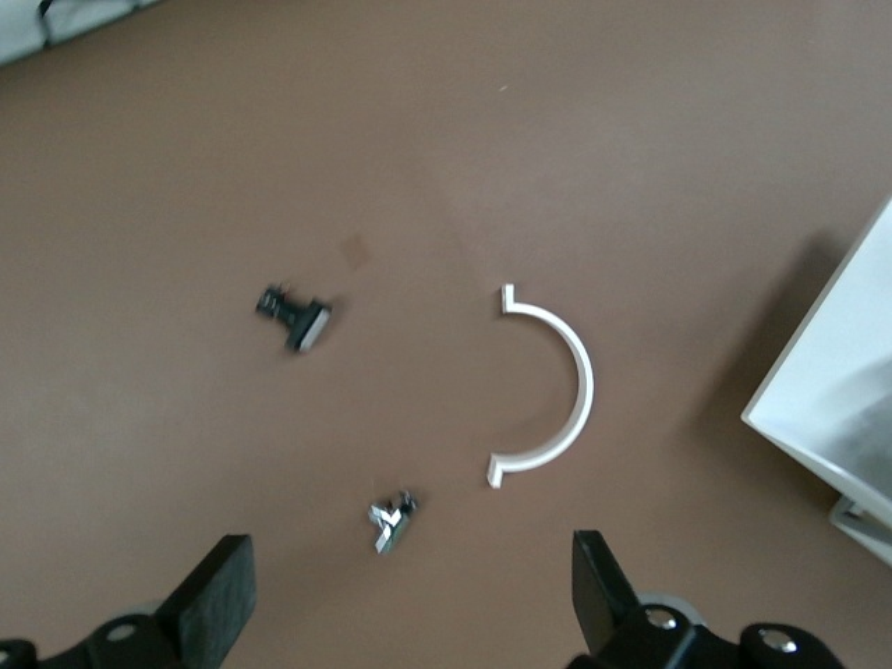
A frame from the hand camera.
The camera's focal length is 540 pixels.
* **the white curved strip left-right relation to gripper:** right
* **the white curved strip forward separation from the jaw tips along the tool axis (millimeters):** 356
